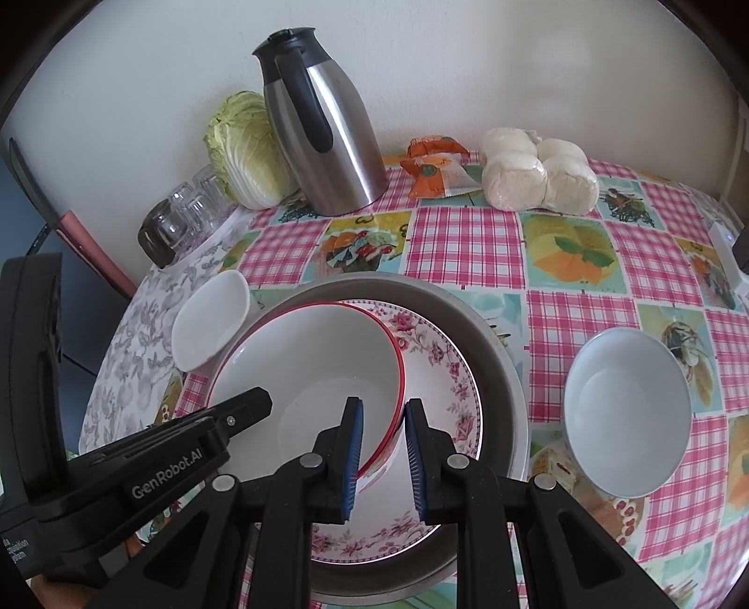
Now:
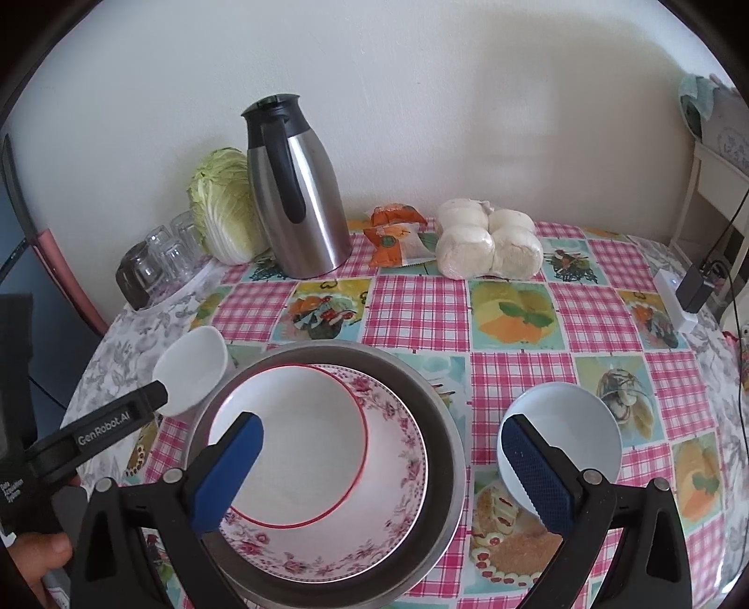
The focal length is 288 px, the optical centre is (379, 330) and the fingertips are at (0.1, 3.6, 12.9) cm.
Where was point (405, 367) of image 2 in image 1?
[455, 301]
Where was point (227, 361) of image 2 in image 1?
[250, 305]
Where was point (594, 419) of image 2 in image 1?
[665, 375]
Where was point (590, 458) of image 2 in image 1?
[659, 423]
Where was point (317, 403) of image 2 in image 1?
[350, 348]
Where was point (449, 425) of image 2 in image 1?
[507, 370]
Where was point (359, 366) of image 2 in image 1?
[400, 300]
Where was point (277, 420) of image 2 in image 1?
[304, 370]
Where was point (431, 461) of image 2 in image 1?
[486, 414]
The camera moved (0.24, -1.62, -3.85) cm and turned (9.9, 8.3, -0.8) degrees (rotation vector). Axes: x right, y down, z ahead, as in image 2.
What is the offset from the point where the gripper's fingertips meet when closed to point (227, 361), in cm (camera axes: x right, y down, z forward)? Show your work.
Same point in image 1: (250, 305)
Lens distortion: too large to triangulate
Estimated depth ~ 26.3 cm
Right of the camera ~ -15.5 cm
Down from the camera ~ 3.2 cm
Offset = (right, down, depth) - fingertips = (-15.5, 3.2, 26.3) - (0.1, 3.6, 12.9) = (-15.6, -0.4, 13.4) cm
Between the fingers? no
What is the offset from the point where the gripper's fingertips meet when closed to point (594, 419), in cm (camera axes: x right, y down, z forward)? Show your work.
Same point in image 1: (665, 375)
Lens distortion: too large to triangulate
Estimated depth ~ 18.5 cm
Right of the camera ~ 18.2 cm
Down from the camera ~ 7.5 cm
Offset = (right, down, depth) - fingertips = (18.2, 7.5, 18.5) - (0.1, 3.6, 12.9) = (18.1, 3.9, 5.6) cm
Between the fingers? no
